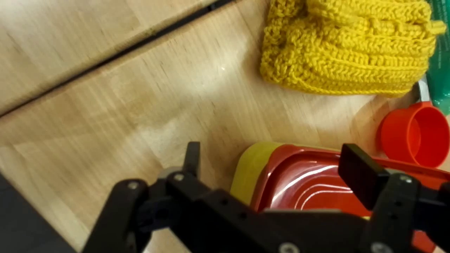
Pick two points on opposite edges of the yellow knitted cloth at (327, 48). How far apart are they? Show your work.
Physical size: about 16.4 cm
Edge pixels: (261, 48), (435, 48)
Apparent size = 435 - 261 = 174 px
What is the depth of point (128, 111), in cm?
20.9
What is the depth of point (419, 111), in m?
0.301
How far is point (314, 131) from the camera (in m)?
0.288
